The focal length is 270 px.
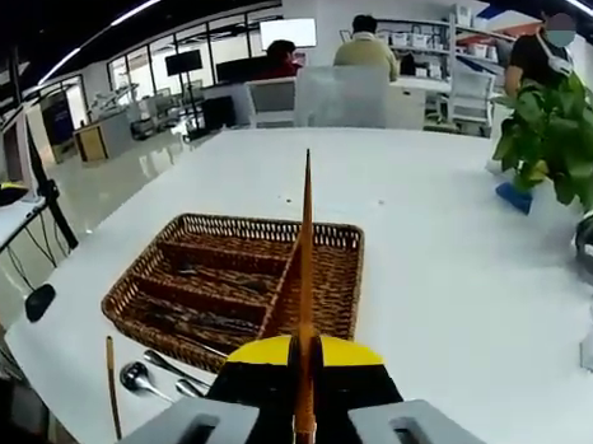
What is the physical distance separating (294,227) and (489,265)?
35.0 cm

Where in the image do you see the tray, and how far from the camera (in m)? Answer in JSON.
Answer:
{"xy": [247, 223], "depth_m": 0.467}

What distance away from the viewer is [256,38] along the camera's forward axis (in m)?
4.546

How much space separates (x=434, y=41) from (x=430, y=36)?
11.7 centimetres

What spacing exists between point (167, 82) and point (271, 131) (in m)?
5.548

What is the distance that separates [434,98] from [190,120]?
4.209 meters

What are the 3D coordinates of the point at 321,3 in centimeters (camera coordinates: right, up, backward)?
(43.8, 402.1, -372.0)

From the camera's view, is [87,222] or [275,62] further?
[87,222]

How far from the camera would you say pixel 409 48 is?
376.9cm

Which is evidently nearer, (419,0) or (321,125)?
(321,125)

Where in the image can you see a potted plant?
[573,143]

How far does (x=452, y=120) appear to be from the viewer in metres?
2.255

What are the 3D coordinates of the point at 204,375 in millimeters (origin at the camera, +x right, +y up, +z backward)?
(-114, -190, -278)

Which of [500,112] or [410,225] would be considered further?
[500,112]

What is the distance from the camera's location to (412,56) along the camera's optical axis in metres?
3.911

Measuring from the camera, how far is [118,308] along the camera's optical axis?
345 millimetres

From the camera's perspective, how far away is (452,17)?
2.965 m

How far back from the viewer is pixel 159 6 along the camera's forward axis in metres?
3.374

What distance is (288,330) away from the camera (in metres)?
0.324
